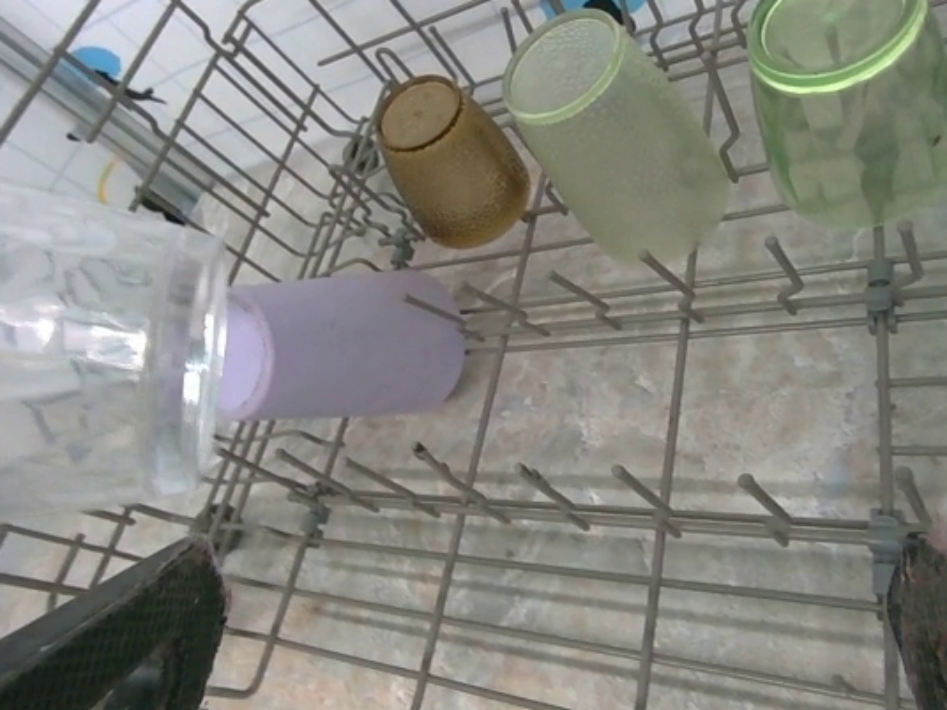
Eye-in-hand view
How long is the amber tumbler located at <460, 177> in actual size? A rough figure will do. My estimate is 10 cm.
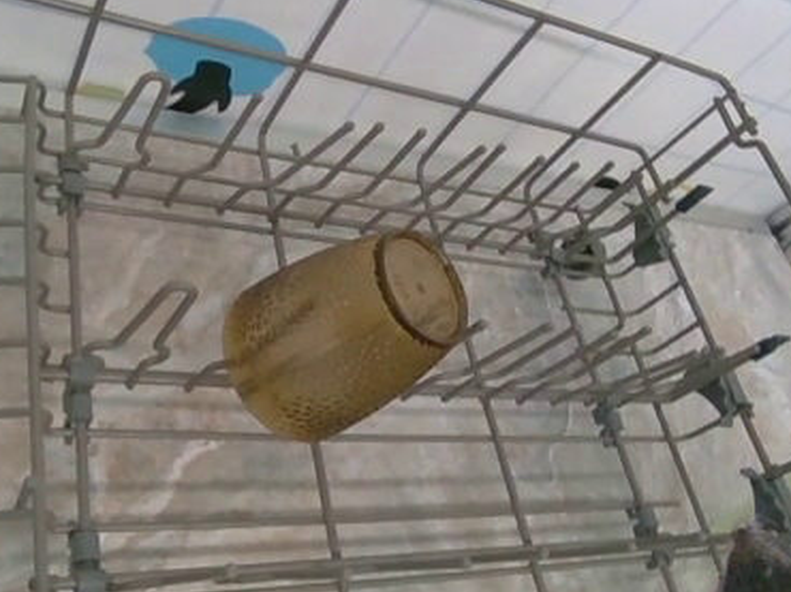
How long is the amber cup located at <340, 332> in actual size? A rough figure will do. My estimate is 10 cm.
